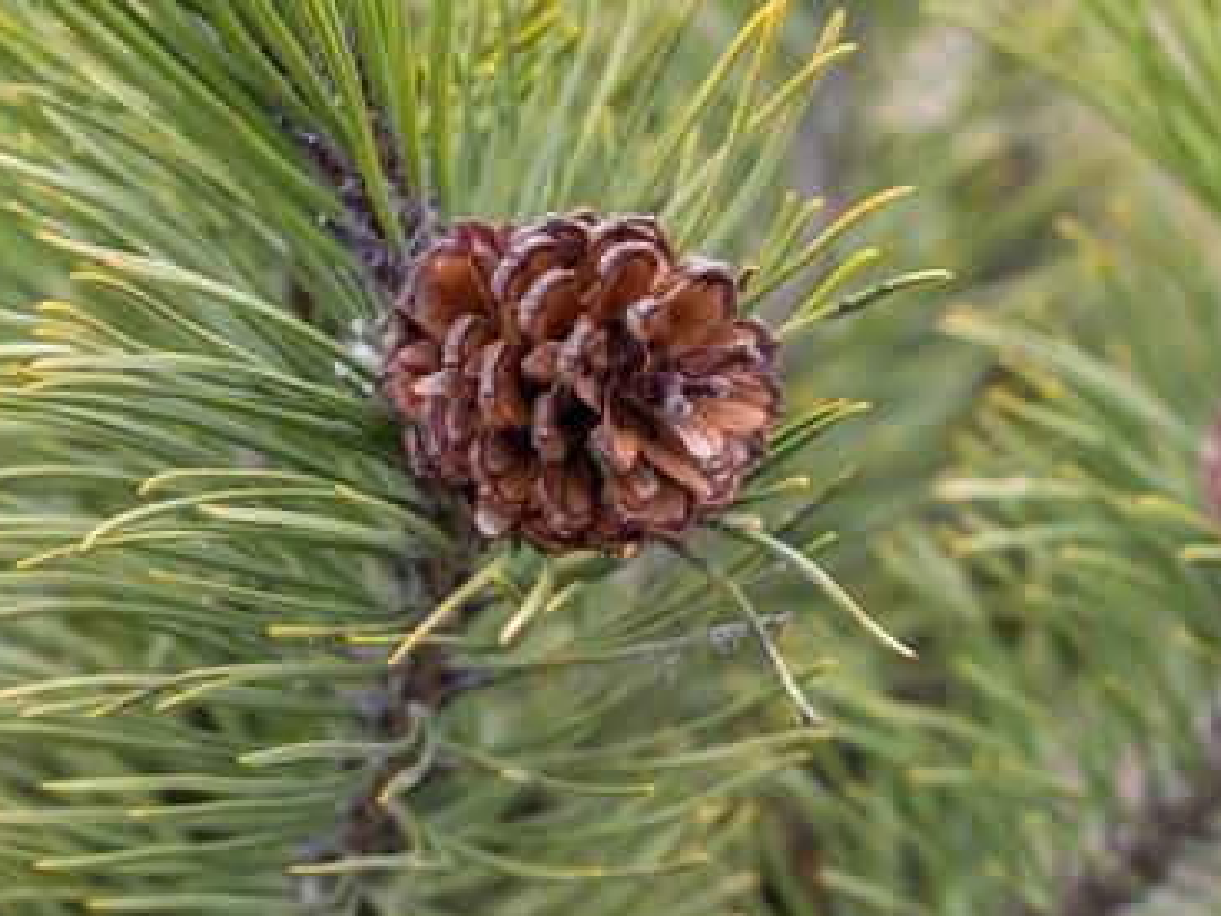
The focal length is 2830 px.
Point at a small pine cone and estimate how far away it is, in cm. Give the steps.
Location: (578, 380)
Opposite edges: (393, 323), (764, 436)
Span in the image = √((764 - 393)² + (436 - 323)²) = 388 px
Physical span ≈ 4.2 cm
Distance = focal length · physical span / span in the image = 2830 · 4.2 / 388 = 30.6 cm
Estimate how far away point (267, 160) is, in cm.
31.7
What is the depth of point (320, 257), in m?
0.333
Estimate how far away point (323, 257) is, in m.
0.334
